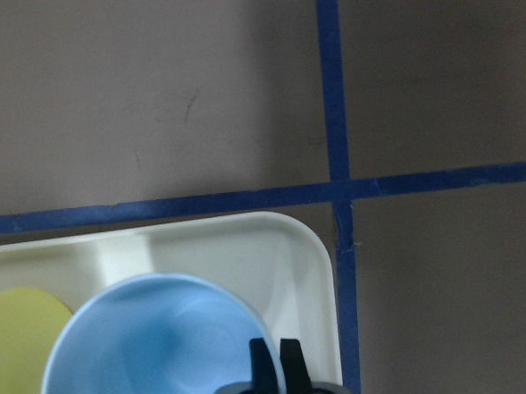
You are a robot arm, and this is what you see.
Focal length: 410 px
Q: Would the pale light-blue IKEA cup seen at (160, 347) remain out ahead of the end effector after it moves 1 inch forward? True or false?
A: True
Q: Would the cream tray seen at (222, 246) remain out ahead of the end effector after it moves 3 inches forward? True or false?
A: False
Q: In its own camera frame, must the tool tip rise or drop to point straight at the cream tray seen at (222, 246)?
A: Up
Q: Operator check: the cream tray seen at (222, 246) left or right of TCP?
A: Left
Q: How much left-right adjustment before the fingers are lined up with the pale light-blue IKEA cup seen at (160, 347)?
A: Left 2 inches
